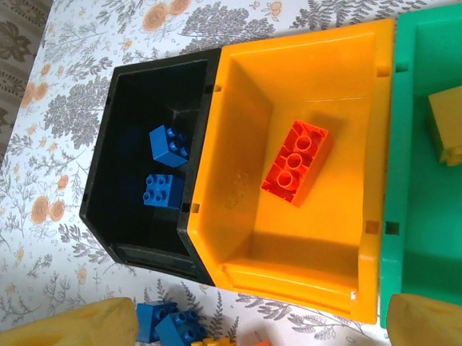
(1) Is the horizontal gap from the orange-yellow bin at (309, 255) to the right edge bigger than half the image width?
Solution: No.
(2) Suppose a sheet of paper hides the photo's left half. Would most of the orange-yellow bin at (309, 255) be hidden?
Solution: No.
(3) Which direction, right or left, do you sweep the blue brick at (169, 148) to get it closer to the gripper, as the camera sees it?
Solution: Right.
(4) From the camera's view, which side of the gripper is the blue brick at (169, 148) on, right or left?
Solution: Left.
